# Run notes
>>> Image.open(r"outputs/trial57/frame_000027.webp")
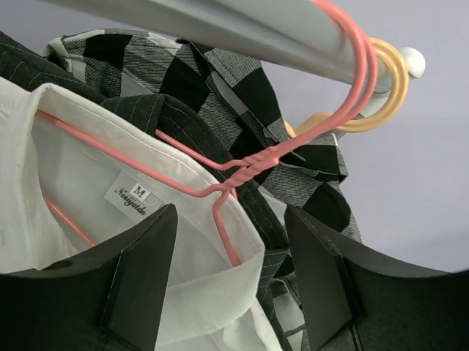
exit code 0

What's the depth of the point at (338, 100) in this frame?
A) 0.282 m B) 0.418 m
B) 0.418 m

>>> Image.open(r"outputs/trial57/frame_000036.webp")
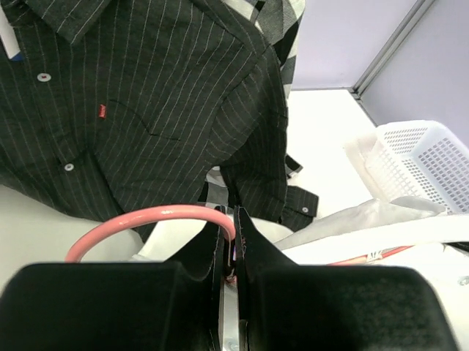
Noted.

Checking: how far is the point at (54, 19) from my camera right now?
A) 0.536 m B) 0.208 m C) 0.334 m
B) 0.208 m

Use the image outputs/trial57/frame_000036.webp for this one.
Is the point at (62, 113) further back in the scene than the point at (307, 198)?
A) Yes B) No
B) No

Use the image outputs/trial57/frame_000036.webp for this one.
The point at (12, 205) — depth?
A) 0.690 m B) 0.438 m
B) 0.438 m

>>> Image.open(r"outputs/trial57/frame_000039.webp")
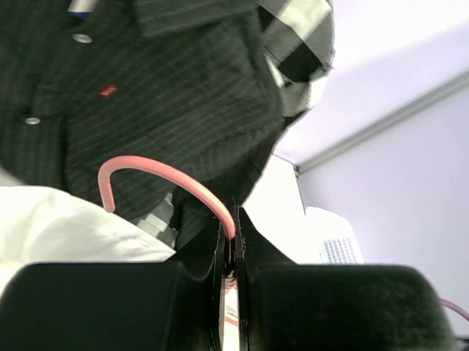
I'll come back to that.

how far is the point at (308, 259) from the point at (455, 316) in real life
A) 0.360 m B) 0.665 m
A) 0.360 m

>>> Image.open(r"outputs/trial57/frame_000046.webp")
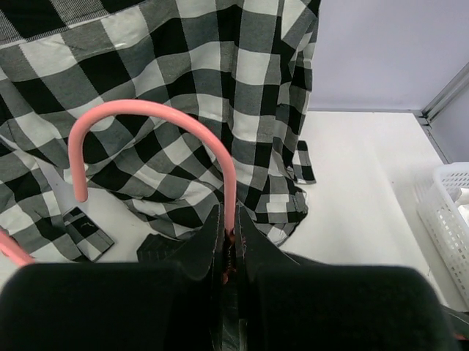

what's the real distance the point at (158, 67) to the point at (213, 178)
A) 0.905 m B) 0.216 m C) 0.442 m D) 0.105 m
B) 0.216 m

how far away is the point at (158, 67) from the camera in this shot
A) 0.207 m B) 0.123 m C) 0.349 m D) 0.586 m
C) 0.349 m

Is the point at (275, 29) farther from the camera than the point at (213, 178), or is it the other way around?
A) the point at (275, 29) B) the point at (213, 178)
B) the point at (213, 178)

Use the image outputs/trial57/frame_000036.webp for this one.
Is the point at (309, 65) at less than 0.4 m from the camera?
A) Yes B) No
B) No

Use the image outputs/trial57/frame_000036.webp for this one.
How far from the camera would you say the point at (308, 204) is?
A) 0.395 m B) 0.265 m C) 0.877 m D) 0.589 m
D) 0.589 m

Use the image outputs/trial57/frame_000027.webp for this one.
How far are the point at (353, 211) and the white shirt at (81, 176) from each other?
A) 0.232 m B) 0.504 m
B) 0.504 m

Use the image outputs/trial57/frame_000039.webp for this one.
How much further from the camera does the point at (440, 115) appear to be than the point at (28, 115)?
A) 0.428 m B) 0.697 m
A) 0.428 m

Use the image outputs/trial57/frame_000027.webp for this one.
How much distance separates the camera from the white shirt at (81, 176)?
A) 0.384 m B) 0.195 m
B) 0.195 m

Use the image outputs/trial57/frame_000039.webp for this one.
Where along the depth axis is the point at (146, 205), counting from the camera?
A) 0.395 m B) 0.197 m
A) 0.395 m

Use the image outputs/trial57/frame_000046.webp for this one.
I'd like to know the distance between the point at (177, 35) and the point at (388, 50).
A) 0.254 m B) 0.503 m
B) 0.503 m

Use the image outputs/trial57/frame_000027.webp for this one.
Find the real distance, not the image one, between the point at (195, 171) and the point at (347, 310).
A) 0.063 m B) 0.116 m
B) 0.116 m

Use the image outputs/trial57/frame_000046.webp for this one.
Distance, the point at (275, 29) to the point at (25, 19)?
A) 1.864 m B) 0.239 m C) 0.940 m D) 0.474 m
B) 0.239 m

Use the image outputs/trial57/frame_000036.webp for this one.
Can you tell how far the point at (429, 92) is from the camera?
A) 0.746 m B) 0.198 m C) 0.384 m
A) 0.746 m

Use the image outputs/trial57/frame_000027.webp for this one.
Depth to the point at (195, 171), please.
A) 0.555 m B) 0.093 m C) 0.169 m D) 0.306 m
C) 0.169 m

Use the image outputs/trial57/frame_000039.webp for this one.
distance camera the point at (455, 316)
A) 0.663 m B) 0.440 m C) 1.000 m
A) 0.663 m

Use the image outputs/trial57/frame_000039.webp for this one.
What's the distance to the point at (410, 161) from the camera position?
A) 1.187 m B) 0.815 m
B) 0.815 m

